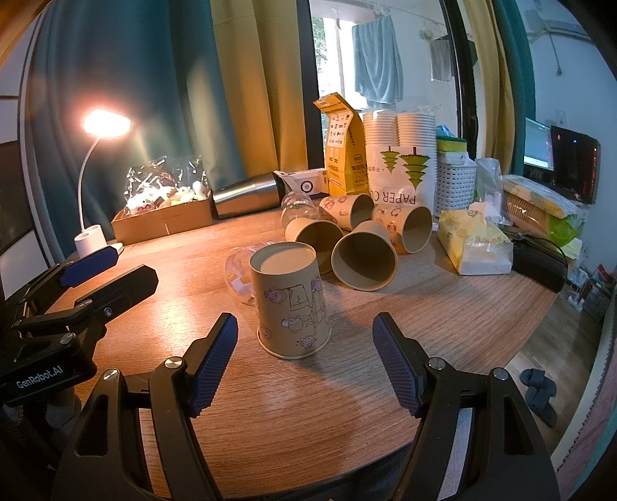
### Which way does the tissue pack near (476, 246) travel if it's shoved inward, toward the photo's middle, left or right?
left

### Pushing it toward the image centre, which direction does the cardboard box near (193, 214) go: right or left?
right

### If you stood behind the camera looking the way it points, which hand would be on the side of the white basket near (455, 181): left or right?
right

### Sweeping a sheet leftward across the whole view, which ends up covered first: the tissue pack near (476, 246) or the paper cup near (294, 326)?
the tissue pack

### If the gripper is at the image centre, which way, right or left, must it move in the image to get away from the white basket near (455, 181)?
left

